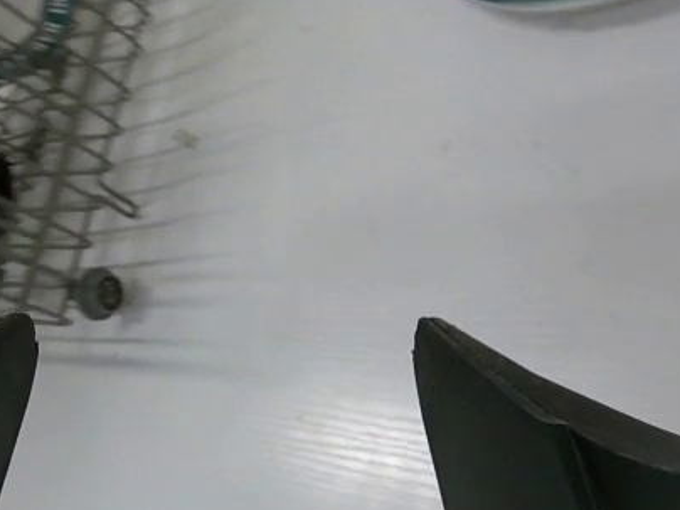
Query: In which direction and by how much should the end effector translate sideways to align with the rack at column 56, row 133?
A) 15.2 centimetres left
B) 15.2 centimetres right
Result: A
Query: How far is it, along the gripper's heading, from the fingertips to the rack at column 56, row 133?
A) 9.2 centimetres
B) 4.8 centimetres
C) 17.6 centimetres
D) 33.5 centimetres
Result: D
